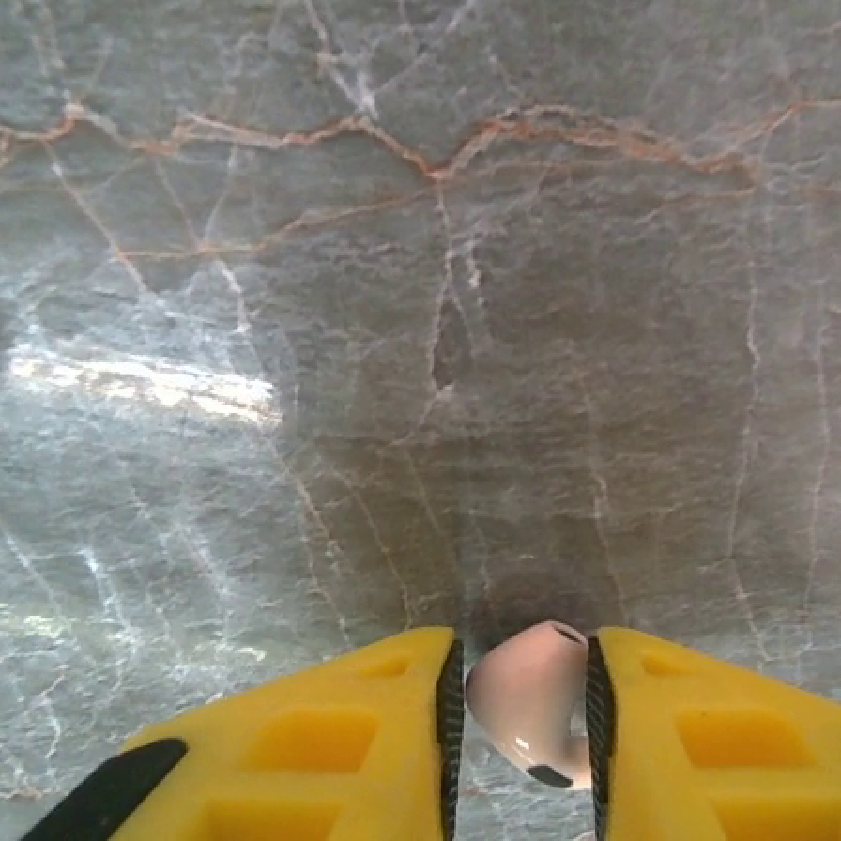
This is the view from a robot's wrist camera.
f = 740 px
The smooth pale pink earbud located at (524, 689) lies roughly 5 millimeters from the fingertips.
